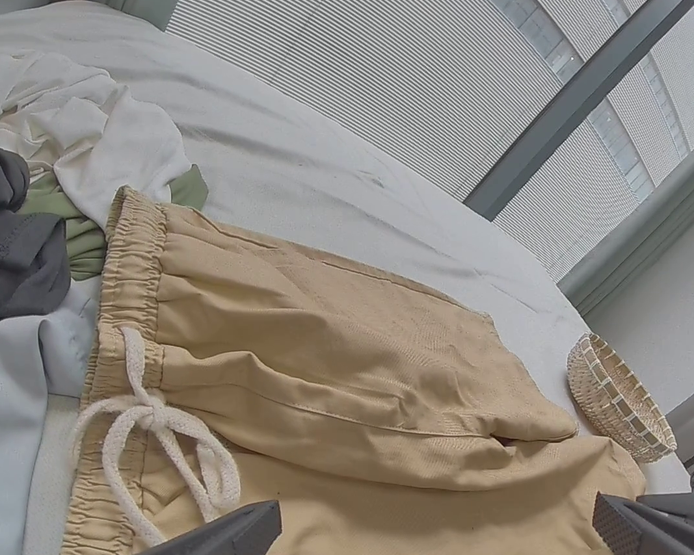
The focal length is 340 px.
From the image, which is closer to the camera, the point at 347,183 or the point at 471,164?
the point at 347,183

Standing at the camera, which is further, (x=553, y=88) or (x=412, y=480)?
(x=553, y=88)

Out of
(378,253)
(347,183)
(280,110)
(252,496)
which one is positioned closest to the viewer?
(252,496)

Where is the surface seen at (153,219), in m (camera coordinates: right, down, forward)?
(-0.121, -0.038, 0.204)

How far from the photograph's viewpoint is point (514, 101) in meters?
1.176

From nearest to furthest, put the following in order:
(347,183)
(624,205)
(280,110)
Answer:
(347,183), (280,110), (624,205)

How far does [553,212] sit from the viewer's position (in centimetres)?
138.4

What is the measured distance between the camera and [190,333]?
16.0cm

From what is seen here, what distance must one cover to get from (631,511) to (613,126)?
5.494ft

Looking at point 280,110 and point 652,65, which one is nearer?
point 280,110

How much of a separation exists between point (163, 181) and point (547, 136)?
4.540 ft

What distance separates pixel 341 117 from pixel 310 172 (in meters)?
0.747

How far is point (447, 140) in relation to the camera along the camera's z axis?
1259 millimetres

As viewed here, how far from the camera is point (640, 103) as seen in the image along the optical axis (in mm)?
1057

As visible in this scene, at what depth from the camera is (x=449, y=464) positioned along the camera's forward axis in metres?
0.179

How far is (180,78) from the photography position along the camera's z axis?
1.842ft

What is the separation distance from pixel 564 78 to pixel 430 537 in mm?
1604

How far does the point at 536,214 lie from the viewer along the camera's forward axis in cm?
139.0

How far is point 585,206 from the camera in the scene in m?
1.365

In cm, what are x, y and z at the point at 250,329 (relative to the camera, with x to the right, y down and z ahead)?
(-4.8, 2.5, 16.8)

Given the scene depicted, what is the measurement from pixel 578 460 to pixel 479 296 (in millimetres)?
337

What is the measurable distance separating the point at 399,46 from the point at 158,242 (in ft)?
3.844

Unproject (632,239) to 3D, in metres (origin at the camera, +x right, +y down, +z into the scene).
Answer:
(1.447, -0.259, 1.353)
